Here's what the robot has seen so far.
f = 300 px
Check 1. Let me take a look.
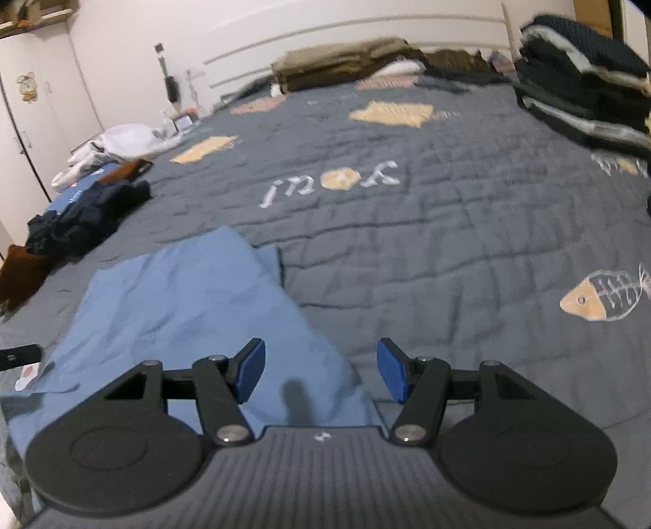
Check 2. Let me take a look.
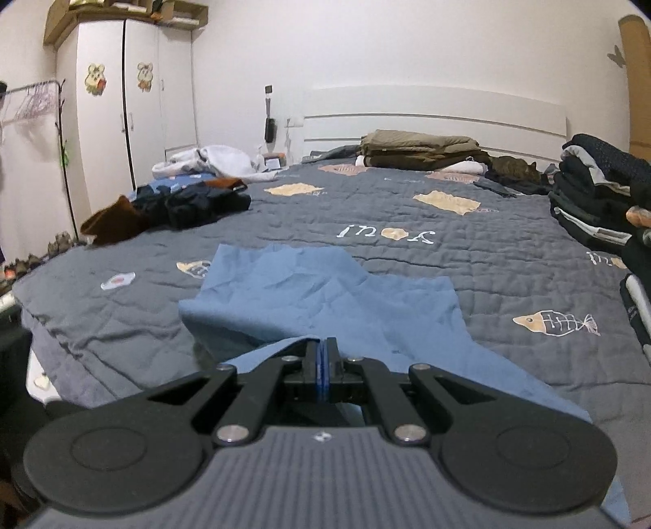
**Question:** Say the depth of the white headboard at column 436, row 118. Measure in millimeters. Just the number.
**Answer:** 1535

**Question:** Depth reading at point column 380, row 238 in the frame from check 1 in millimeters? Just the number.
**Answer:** 313

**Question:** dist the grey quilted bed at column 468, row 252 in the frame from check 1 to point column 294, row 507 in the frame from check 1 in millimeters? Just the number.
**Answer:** 280

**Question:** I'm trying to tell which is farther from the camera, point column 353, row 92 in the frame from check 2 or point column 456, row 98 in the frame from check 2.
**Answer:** point column 353, row 92 in the frame from check 2

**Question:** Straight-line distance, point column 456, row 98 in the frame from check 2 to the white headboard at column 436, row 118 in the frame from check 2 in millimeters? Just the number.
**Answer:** 187

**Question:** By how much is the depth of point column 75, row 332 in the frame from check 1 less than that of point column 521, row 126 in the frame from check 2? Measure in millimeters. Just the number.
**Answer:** 1051

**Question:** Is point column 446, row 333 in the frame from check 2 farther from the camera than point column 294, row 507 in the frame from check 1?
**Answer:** Yes

